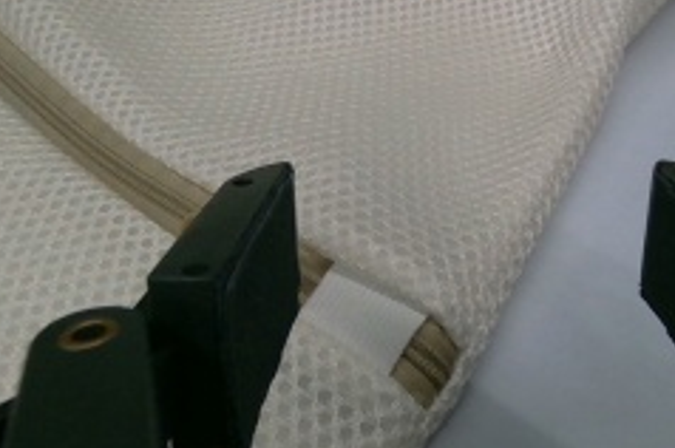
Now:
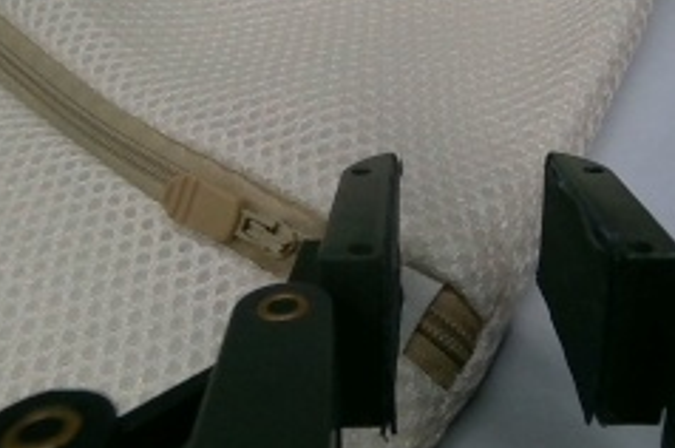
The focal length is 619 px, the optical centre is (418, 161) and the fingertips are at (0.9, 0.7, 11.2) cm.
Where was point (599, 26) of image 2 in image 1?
[567, 101]
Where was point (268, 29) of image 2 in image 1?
[274, 86]
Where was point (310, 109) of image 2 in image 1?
[314, 159]
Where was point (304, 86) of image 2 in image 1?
[308, 139]
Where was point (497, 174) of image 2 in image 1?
[476, 224]
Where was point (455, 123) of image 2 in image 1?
[439, 178]
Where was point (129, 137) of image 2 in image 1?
[148, 175]
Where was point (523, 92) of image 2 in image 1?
[499, 154]
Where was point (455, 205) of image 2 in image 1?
[439, 249]
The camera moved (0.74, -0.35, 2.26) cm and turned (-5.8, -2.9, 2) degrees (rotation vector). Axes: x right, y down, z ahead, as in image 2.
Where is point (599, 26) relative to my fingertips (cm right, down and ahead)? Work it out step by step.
Same point in image 1: (567, 101)
Lens distortion: small
With the camera's turn undone = (567, 101) rotated by (5.8, 2.9, -2) degrees = (600, 30)
Disparity in y = 30 - 26 = 4 px, too small to triangulate
Depth by eye ≈ 17.2 cm
Right of the camera = (x - centre x) · depth / focal length = (599 - 418) · 17.2 / 619 = 5.0 cm
Down from the camera = (y - centre y) · depth / focal length = (26 - 161) · 17.2 / 619 = -3.8 cm
Offset = (right, down, depth) - fingertips = (5.0, -3.8, 17.2) - (0.9, 0.7, 11.2) = (4.1, -4.5, 6.0) cm
Would the fingertips close on that exact spot? no
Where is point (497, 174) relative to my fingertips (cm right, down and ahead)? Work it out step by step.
Same point in image 1: (476, 224)
Lens distortion: small
With the camera's turn undone = (476, 224) rotated by (5.8, 2.9, -2) degrees = (509, 159)
Disparity in y = 159 - 174 = -15 px
Pixels from centre = 159 - 161 = -2 px
Depth = (focal length · move down - pixels from centre · move ahead) / disparity = (619 · (-0.35) - (-2) · 2.26) / (-15) = (-216.65 - (-4.52)) / (-15) = -212.13 / (-15) = 14.1 cm
Right of the camera = (x - centre x) · depth / focal length = (497 - 418) · 14.1 / 619 = 1.8 cm
Down from the camera = (y - centre y) · depth / focal length = (174 - 161) · 14.1 / 619 = 0.3 cm
Offset = (right, down, depth) - fingertips = (1.8, 0.3, 14.1) - (0.9, 0.7, 11.2) = (0.9, -0.4, 2.9) cm
Would the fingertips close on that exact spot? no
